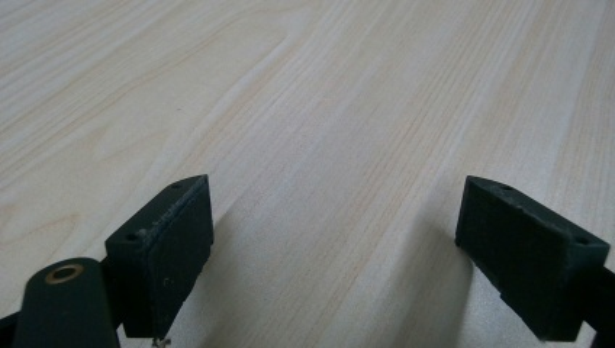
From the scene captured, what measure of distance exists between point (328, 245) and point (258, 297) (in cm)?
2.7

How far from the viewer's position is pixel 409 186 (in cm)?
11.3

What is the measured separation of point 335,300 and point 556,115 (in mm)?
118

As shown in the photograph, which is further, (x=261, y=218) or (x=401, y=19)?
(x=401, y=19)

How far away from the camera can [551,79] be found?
0.454ft

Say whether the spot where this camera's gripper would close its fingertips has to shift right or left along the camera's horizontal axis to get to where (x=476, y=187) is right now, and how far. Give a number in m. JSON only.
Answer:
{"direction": "right", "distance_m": 0.035}

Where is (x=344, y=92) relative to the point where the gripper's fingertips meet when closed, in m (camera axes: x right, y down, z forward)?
(0.006, -0.042, 0.020)

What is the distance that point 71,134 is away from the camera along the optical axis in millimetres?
122

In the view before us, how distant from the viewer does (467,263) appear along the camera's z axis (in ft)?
0.33

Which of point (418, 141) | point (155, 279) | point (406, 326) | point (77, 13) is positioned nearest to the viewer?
point (155, 279)

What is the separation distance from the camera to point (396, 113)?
0.13 metres

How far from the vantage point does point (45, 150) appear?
118 millimetres

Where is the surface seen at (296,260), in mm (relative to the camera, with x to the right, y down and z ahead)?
(-4, 27, 100)

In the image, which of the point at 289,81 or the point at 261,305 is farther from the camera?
the point at 289,81

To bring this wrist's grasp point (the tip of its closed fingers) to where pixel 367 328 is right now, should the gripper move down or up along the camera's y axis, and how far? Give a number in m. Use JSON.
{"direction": "down", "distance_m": 0.037}

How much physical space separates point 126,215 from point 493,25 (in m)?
0.18

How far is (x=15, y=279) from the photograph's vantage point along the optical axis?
0.317 ft

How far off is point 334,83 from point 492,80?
2.75 inches

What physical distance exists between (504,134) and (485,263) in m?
0.07

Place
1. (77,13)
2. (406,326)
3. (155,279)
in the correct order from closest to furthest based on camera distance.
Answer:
(155,279)
(406,326)
(77,13)

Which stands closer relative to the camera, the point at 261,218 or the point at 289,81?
the point at 261,218

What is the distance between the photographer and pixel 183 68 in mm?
138

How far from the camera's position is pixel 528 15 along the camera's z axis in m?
0.16

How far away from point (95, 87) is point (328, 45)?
104 mm

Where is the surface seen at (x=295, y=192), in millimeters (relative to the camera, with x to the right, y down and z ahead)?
(-4, 6, 111)

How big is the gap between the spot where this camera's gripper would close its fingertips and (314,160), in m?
0.01

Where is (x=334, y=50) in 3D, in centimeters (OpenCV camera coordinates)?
(1.2, -5.7, 14.5)
